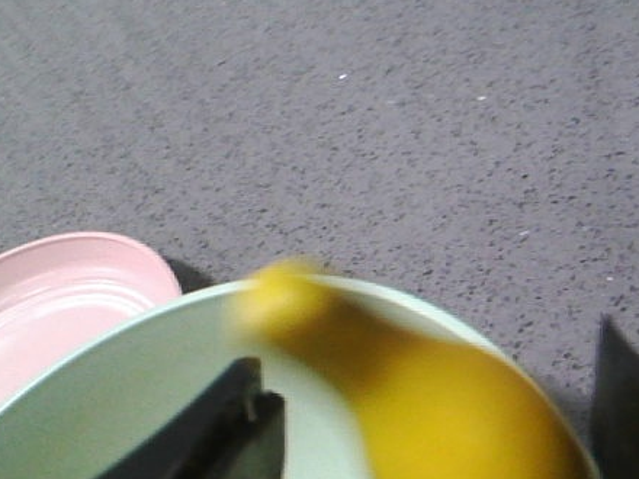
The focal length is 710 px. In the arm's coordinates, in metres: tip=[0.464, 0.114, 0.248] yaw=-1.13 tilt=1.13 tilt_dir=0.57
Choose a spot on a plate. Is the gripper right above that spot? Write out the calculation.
Plate: at (37, 302)
Where the gripper would land: (468, 457)
Gap right in the image ≈ -0.237 m
Gap up in the image ≈ 0.156 m
Image right, in the arm's axes = (cos(yaw), sin(yaw)) = (cos(-1.13), sin(-1.13)) = (0.427, -0.904)
Image up, in the arm's axes = (-sin(yaw), cos(yaw)) = (0.904, 0.427)
Move = gap right × image right + gap up × image up = -0.237 × (0.427, -0.904) + 0.156 × (0.904, 0.427) = (0.040, 0.281) m
New position = tip + move = (0.464, 0.114) + (0.040, 0.281) = (0.504, 0.395) m
Distance to move = √(0.040² + 0.281²) = 0.284 m
Lined up (within 0.02 m)? 0.284 ≥ 0.02, so no
